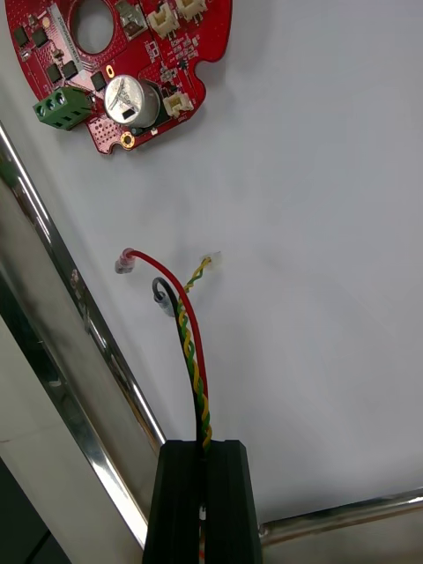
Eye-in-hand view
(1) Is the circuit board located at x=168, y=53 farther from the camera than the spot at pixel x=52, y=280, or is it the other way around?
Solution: The spot at pixel x=52, y=280, I'd say.
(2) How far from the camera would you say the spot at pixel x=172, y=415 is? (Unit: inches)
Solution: Looks like 7.2 inches.
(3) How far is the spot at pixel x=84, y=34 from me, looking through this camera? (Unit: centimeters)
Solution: Approximately 13.4 centimeters.
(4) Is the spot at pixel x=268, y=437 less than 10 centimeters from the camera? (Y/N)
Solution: N
